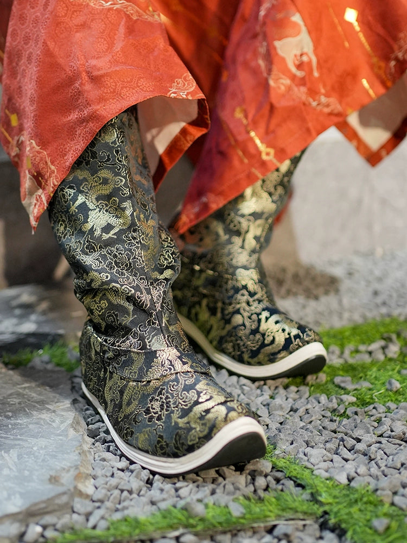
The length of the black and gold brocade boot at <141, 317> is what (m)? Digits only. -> 0.418
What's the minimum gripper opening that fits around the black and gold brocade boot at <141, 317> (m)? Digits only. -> 0.116
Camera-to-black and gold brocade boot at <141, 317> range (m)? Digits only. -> 0.989
